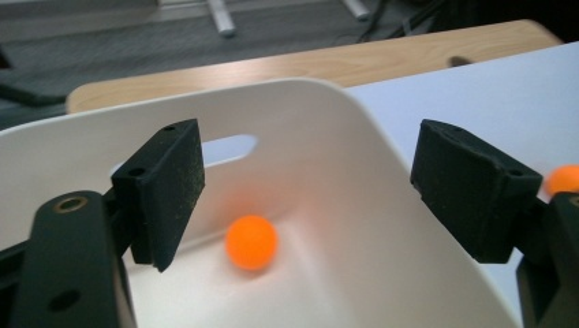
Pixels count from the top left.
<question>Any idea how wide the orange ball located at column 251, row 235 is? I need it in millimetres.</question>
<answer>It measures about 39 millimetres.</answer>
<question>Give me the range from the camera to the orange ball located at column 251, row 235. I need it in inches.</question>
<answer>The orange ball located at column 251, row 235 sits about 9.0 inches away.</answer>
